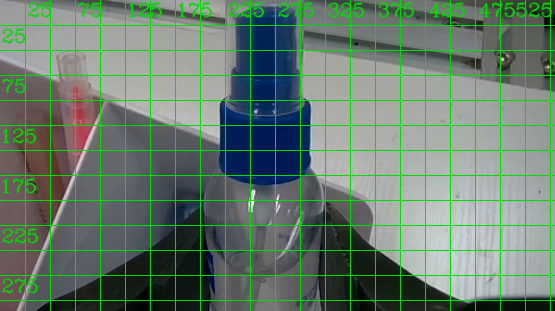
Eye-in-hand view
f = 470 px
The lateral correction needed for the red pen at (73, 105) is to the left.
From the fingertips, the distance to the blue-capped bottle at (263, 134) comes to 4.7 cm.
